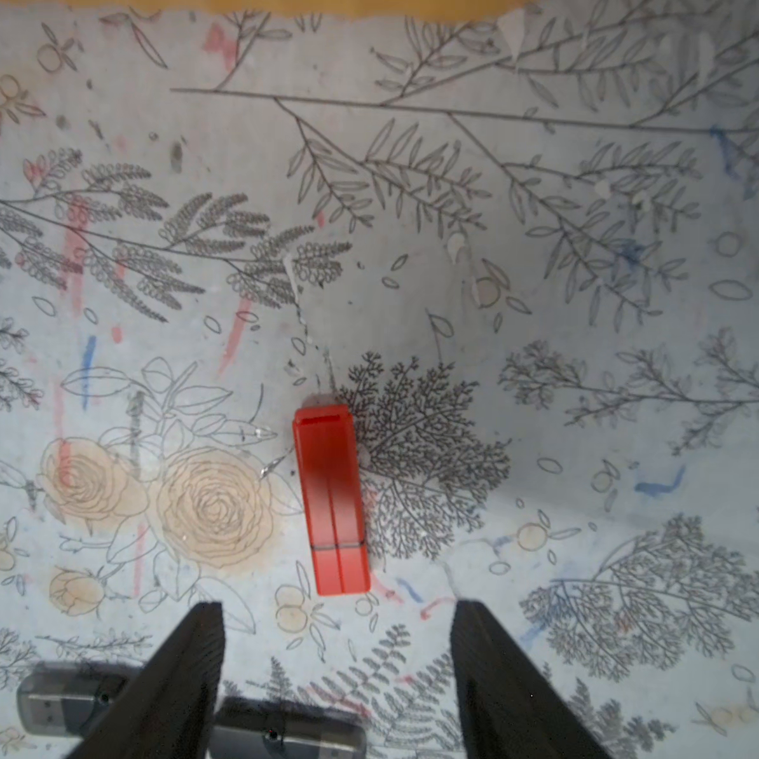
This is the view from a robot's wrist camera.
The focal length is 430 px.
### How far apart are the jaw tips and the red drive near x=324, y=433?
The fingertips are 4.4 cm from the red drive near x=324, y=433.

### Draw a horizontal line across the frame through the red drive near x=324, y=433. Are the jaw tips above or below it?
The jaw tips appear below the red drive near x=324, y=433 in the frame.

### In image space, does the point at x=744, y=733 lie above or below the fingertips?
The point at x=744, y=733 appears below the fingertips in the image.

